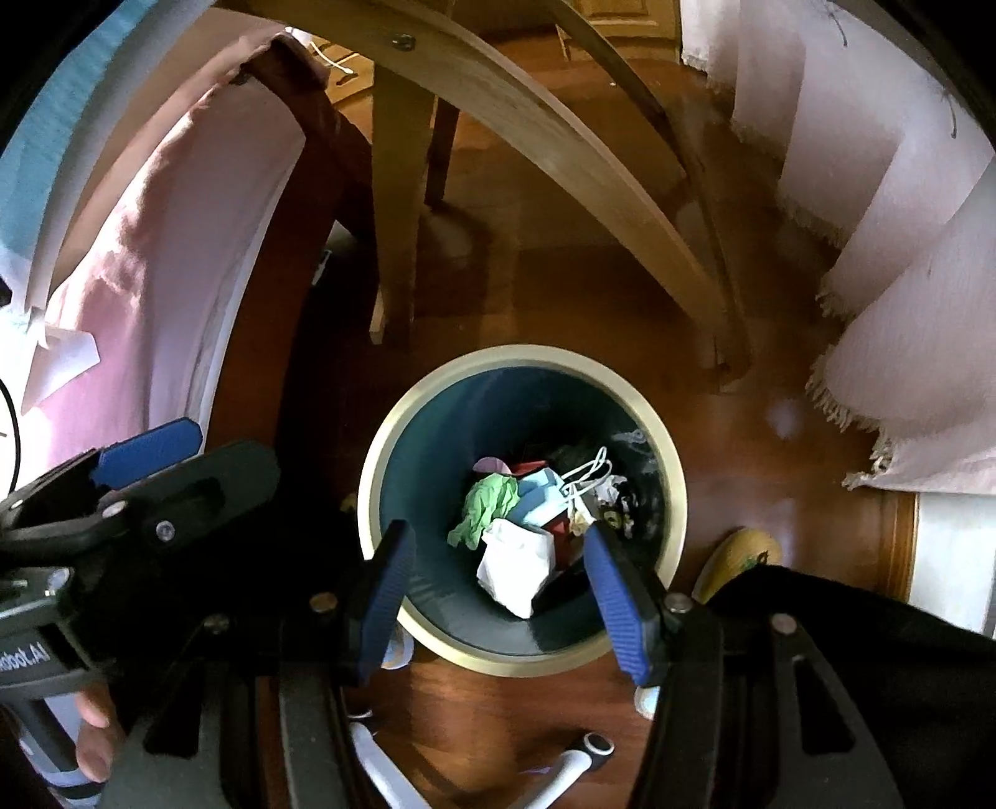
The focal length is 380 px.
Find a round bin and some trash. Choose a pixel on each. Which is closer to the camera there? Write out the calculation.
Round bin: at (492, 400), depth: about 33.3 cm
Trash: at (492, 495), depth: about 37.0 cm
Depths: 33.3 < 37.0
Answer: round bin
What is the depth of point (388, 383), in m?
0.60
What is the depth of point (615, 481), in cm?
36.7
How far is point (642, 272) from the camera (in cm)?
51.7
